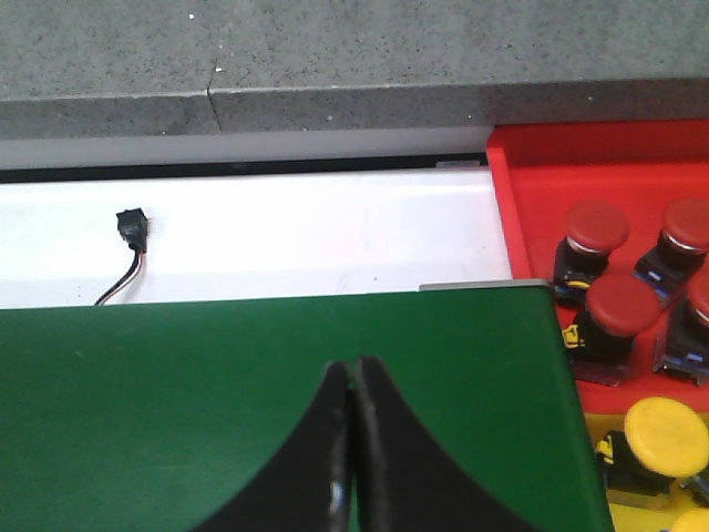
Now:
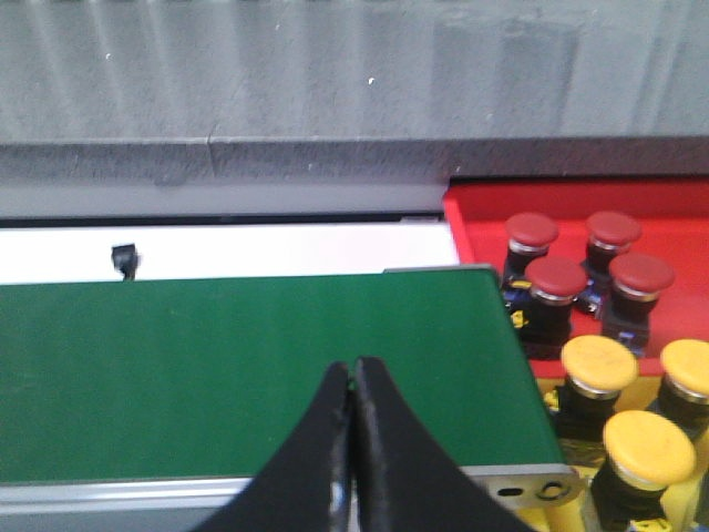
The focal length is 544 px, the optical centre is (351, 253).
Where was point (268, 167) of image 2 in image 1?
[281, 120]
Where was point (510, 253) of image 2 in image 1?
[567, 245]
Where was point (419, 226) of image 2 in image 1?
[457, 176]
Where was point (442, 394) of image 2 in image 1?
[488, 474]
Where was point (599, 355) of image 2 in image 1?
[669, 430]
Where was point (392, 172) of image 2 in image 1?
[428, 121]
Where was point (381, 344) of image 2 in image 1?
[419, 400]
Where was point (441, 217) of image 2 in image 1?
[483, 162]
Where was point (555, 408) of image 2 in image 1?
[609, 460]
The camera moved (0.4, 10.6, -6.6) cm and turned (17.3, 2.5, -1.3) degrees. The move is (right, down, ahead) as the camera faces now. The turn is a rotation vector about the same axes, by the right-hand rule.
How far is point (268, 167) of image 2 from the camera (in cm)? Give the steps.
Same point in image 1: (281, 120)
Lens distortion: small
Corrected for the turn = (281, 120) rotated by (-17.3, -2.5, 1.3) degrees = (260, 285)
Parallax in y = 285 - 167 = 118 px
Pixels from centre = 285 - 253 = 32 px
Depth = (focal length * move down - pixels from centre * move ahead) / parallax = (544 * 10.6 - 32 * (-6.6)) / 118 = (5766.4 - (-211.2)) / 118 = 5977.6 / 118 = 50.7 cm
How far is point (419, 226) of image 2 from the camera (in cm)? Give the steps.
Same point in image 1: (457, 176)
Lens distortion: small
Corrected for the turn = (457, 176) rotated by (-17.3, -2.5, 1.3) degrees = (433, 344)
Parallax in y = 344 - 226 = 118 px
Pixels from centre = 344 - 253 = 91 px
Depth = (focal length * move down - pixels from centre * move ahead) / parallax = (544 * 10.6 - 91 * (-6.6)) / 118 = (5766.4 - (-600.6)) / 118 = 6367 / 118 = 54.0 cm
